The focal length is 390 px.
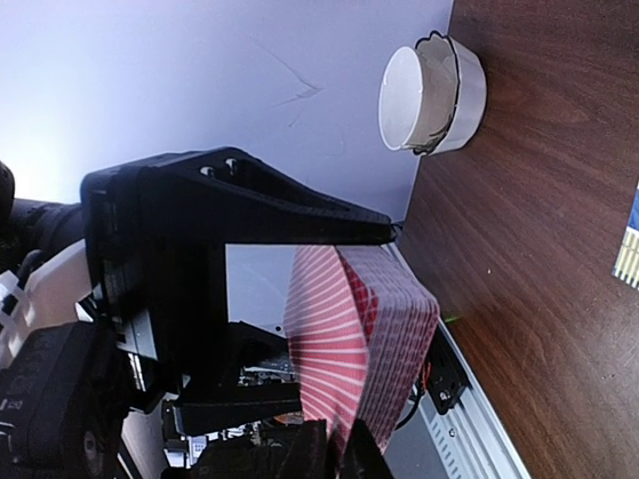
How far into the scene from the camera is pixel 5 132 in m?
0.43

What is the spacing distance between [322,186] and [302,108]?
0.411 ft

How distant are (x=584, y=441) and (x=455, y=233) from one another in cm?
26.5

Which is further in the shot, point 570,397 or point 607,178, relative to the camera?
point 570,397

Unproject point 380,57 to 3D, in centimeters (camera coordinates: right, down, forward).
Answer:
(8.1, -24.3, 47.7)

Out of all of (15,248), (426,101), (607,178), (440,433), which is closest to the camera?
(15,248)

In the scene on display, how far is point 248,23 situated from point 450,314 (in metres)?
0.43

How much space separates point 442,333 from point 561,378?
192mm

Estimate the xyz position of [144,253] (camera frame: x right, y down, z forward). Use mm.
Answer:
(-55, 5, 114)

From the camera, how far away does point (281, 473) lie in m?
0.07

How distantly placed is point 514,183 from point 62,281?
34.4 centimetres

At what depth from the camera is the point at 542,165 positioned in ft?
0.93

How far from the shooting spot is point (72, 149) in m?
0.48

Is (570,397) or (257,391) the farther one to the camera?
(570,397)

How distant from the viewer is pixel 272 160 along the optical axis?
1.778 ft

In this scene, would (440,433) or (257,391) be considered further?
(440,433)

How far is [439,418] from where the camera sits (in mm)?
425

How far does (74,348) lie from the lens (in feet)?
0.26

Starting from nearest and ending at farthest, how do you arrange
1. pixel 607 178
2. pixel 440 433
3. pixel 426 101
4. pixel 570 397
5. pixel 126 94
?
1. pixel 607 178
2. pixel 570 397
3. pixel 426 101
4. pixel 440 433
5. pixel 126 94

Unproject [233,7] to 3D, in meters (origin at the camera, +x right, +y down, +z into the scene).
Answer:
(-0.108, -0.288, 0.417)

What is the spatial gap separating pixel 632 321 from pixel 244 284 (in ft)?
1.85

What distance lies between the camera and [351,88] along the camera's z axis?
1.641 feet

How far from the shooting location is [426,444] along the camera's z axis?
0.45 meters
